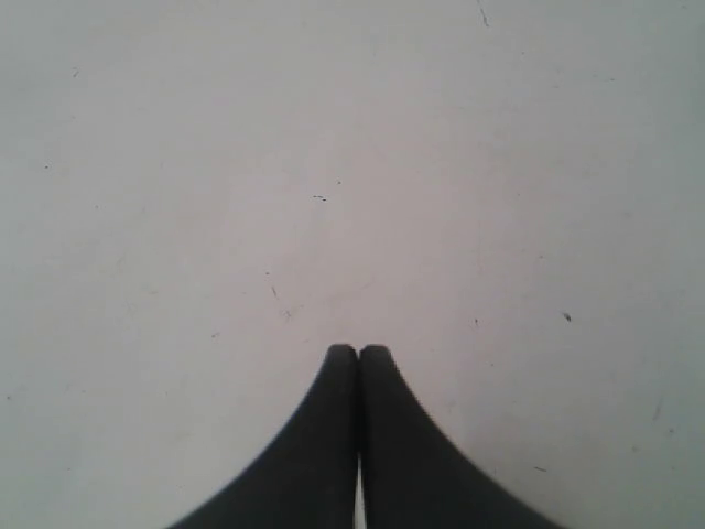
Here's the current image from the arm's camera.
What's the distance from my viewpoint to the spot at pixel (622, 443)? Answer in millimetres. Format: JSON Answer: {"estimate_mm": 220}
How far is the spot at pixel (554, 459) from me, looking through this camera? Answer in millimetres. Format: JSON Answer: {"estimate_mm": 220}
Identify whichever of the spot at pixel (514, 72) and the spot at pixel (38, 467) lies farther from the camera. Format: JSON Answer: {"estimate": "spot at pixel (514, 72)"}
